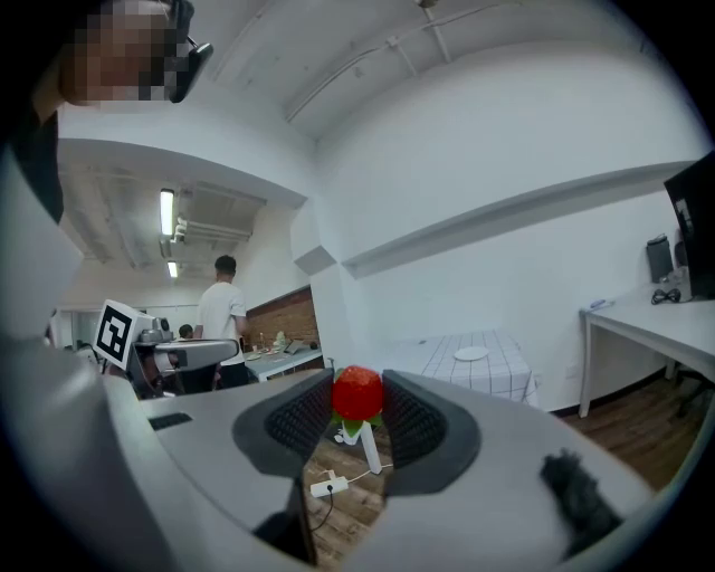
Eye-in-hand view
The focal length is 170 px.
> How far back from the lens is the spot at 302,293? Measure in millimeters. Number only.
1944
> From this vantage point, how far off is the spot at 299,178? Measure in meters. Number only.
1.390
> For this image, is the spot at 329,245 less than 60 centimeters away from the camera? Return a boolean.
false
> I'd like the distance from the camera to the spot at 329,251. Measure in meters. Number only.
1.300
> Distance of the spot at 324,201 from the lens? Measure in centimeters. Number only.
141.7
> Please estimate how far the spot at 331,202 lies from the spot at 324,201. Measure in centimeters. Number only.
6.2
